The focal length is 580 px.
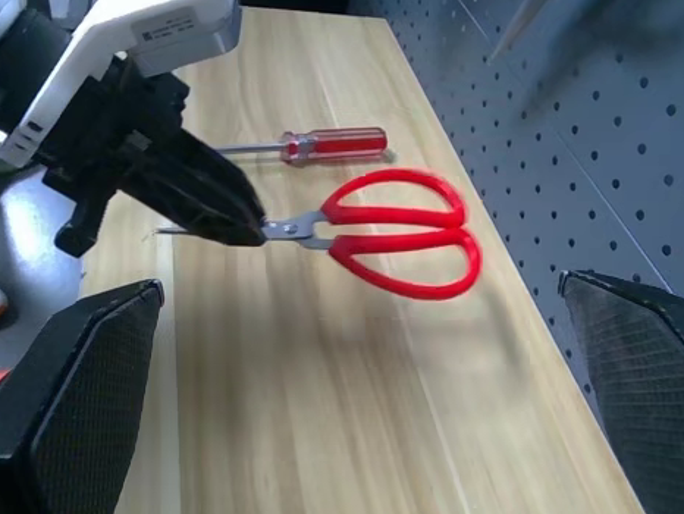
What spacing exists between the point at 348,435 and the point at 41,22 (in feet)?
0.767

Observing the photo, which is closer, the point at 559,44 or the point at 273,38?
the point at 559,44

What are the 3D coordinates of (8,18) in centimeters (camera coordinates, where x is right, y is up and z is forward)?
(-11.9, 8.5, 19.7)

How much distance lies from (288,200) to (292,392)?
154 mm

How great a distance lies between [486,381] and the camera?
0.344 metres

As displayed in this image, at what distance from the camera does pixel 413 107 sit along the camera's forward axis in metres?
0.531

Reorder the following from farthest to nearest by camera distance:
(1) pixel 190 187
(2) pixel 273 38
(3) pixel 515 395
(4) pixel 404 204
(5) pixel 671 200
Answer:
1. (2) pixel 273 38
2. (4) pixel 404 204
3. (3) pixel 515 395
4. (5) pixel 671 200
5. (1) pixel 190 187

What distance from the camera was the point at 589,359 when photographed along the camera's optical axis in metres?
0.100

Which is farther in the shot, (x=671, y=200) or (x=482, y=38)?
(x=482, y=38)

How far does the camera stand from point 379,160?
0.469m

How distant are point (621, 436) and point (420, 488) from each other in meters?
0.221

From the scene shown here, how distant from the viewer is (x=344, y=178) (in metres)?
0.443

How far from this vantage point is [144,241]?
1.182ft

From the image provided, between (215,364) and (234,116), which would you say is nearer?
(215,364)

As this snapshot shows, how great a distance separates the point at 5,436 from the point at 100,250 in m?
0.311

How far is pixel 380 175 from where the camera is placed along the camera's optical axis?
0.369 m

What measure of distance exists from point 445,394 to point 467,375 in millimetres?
21

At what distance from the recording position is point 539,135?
1.263 feet

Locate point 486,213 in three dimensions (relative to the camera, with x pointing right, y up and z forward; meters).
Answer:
(0.109, 0.033, 0.448)

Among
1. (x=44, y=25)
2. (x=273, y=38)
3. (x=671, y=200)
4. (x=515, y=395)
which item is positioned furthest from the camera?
(x=273, y=38)

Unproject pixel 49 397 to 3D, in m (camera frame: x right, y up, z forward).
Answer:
(-0.033, -0.016, 0.064)

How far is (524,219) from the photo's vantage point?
0.403 metres

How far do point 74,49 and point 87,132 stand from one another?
0.034 m
